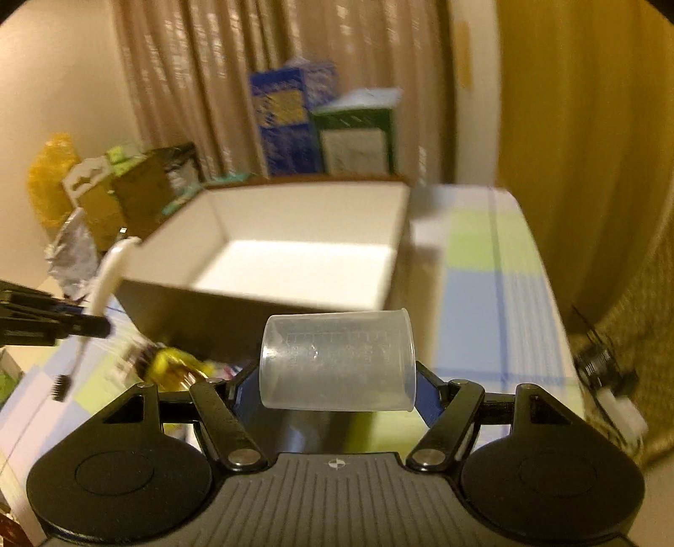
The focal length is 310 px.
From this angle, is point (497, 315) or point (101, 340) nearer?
point (497, 315)

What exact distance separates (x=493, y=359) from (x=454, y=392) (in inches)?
9.69

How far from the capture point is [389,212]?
427 mm

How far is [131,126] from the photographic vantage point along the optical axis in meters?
1.528

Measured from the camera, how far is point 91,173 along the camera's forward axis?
46.04 inches

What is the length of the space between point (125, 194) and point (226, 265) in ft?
3.131

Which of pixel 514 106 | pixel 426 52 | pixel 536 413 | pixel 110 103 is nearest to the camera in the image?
pixel 536 413

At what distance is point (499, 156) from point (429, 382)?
0.613 m

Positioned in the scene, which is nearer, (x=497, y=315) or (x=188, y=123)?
(x=497, y=315)

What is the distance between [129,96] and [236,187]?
5.920 feet

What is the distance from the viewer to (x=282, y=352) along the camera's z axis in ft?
0.410

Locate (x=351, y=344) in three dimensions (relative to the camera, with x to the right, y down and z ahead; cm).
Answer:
(0.6, 2.1, 12.3)

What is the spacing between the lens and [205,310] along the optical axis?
0.281 m

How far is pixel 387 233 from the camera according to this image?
453 mm

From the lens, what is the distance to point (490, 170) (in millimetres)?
613

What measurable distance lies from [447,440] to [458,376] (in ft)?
0.845

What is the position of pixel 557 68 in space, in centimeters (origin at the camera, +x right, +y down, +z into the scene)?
(42.8, -42.9, 37.3)

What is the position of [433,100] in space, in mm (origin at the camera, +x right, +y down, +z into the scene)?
(423, -826, 1138)

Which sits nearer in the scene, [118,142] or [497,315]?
[497,315]

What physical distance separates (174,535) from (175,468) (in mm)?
17

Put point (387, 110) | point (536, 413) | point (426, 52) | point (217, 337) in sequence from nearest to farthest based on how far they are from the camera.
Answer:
1. point (536, 413)
2. point (217, 337)
3. point (387, 110)
4. point (426, 52)

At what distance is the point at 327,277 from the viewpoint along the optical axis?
436 millimetres

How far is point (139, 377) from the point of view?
321 millimetres
